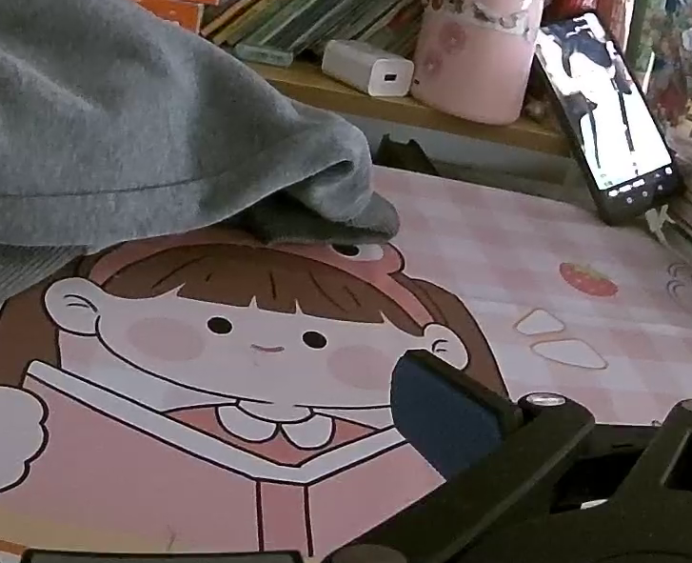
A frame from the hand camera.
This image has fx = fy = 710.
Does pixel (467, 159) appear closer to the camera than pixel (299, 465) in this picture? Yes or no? No.
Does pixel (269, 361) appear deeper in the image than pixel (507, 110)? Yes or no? No.
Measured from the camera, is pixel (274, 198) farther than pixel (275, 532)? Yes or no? Yes.
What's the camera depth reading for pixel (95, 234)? 25.3 centimetres from the camera.
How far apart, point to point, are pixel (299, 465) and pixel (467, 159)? That's roughly 35.5 centimetres.
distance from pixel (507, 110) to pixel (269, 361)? I get 30.2 centimetres.
